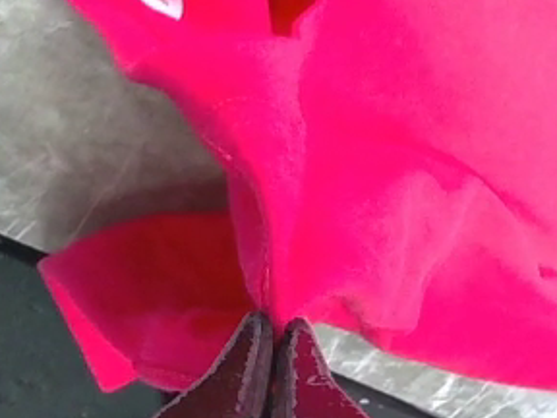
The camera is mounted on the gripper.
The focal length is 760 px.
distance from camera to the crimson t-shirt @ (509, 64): 35.6 centimeters.
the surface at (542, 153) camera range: 38.7 centimeters.
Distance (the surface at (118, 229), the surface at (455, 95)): 16.4 centimeters.
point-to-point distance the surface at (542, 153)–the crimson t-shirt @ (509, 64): 5.7 centimeters.
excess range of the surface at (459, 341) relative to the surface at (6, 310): 9.8 centimeters.
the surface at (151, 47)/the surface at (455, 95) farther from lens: The surface at (455, 95).
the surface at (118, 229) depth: 29.8 centimeters.
